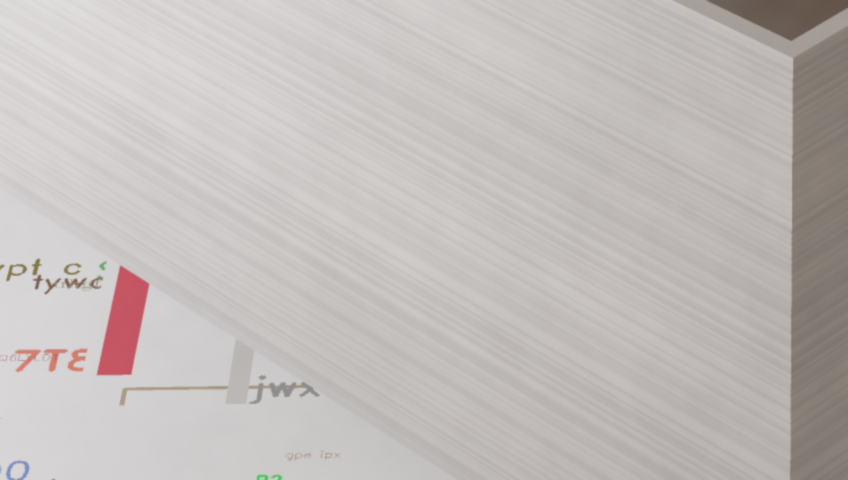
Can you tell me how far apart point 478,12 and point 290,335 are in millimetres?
196

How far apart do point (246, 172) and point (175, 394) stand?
0.273ft

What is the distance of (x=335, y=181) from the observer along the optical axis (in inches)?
41.59

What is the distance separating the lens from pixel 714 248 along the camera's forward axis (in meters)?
0.925

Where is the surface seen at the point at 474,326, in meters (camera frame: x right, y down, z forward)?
(0.015, 0.026, 1.033)

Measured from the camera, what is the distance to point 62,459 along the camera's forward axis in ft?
3.609

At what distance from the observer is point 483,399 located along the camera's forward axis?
104.7 centimetres

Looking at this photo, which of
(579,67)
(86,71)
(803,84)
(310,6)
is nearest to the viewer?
(803,84)

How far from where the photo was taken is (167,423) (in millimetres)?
1112

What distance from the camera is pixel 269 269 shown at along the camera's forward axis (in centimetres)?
111.1

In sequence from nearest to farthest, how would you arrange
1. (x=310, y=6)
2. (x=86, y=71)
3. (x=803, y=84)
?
(x=803, y=84), (x=310, y=6), (x=86, y=71)

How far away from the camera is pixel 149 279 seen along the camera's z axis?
1.176m

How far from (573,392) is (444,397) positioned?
0.223ft

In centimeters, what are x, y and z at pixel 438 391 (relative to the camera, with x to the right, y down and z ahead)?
(0.5, 4.8, 106.5)

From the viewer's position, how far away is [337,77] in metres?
1.029

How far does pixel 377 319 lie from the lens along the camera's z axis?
107.4cm

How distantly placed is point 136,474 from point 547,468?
14.2cm

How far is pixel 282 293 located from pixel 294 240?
0.027 metres

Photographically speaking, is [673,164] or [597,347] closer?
[673,164]

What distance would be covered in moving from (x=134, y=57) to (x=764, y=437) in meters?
0.281

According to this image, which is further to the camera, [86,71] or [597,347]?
[86,71]

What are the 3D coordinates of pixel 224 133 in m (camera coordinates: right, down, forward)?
(-0.065, -0.035, 1.094)
